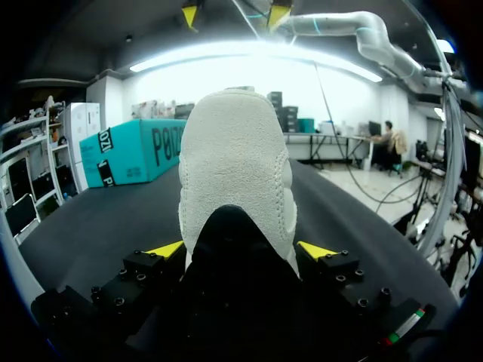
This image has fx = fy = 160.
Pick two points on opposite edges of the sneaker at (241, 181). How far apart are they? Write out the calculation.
Actual size ≈ 5.8 cm
Edges: (180, 184), (292, 180)
Apparent size = √((292 - 180)² + (184 - 180)²) = 112 px
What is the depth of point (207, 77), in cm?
260.4
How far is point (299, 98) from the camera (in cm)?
273.0
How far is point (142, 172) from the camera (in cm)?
33.4
